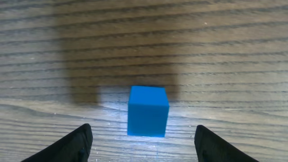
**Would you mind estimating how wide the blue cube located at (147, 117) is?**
The blue cube located at (147, 117): about 2.5 cm.

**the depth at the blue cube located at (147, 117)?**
The blue cube located at (147, 117) sits about 9.3 cm away.

